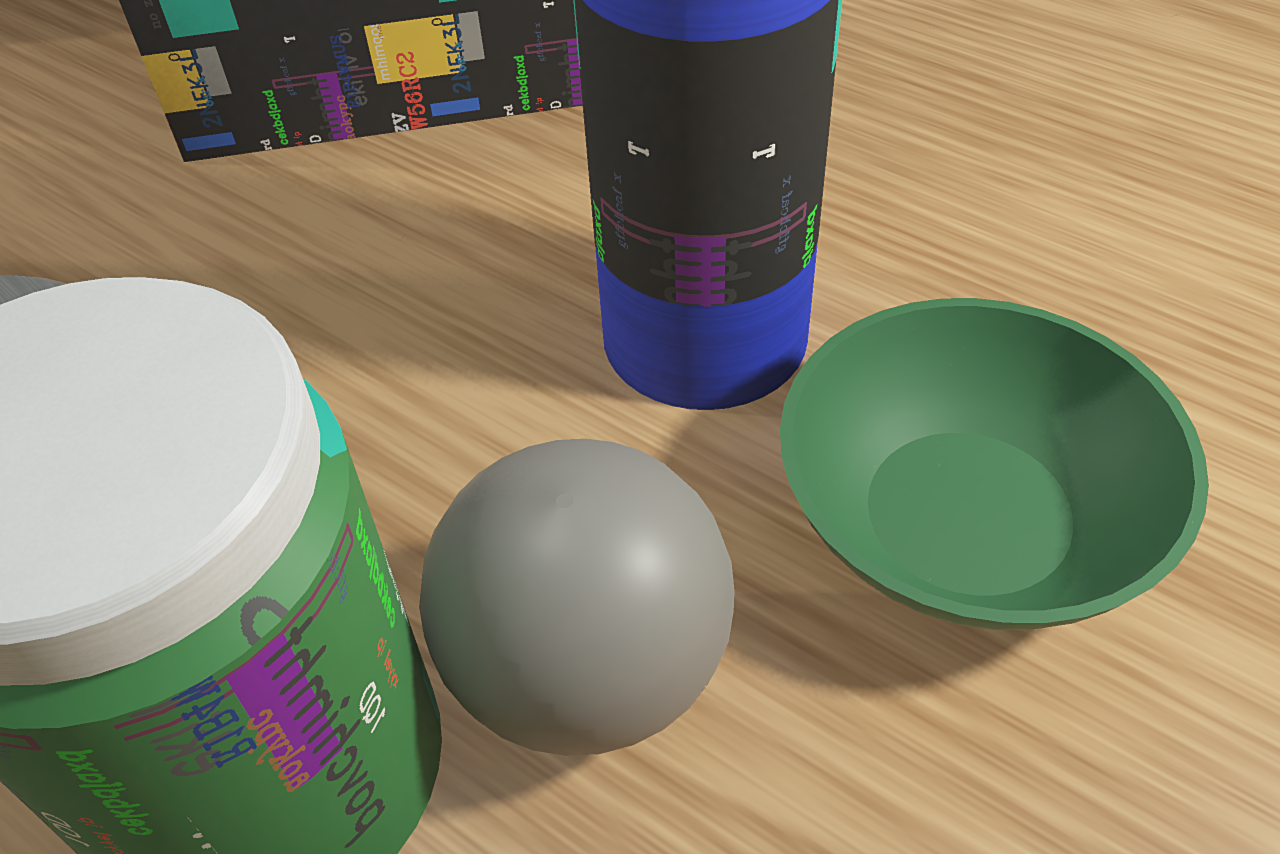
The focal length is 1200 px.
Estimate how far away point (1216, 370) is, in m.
0.336
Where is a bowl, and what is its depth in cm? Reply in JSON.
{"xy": [993, 463], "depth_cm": 31.3}
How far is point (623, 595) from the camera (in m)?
0.226
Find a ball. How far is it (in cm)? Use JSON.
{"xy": [576, 597], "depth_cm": 22.4}
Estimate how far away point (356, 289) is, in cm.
37.0
